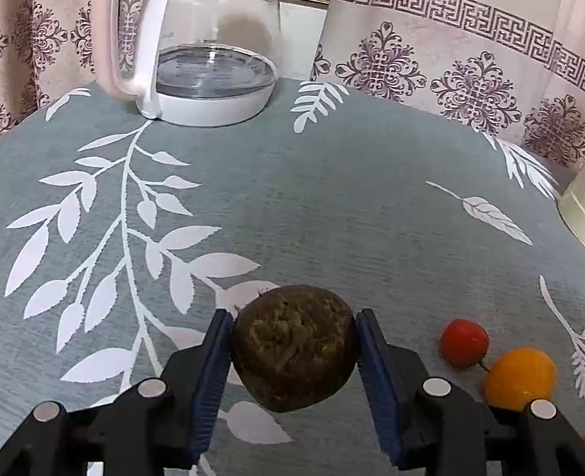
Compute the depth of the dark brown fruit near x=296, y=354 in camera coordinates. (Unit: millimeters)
Close to 103 millimeters.
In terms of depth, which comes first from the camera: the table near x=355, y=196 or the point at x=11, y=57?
The table near x=355, y=196 is nearer the lens.
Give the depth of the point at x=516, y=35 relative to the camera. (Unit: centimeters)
It's roughly 38.1 centimeters from the lens.
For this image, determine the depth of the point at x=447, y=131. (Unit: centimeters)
Roughly 40.9 centimeters.
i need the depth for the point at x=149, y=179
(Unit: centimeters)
Around 24.7 centimeters.
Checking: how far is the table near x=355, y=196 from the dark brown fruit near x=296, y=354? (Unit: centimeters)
Around 19.0 centimeters, point to point.
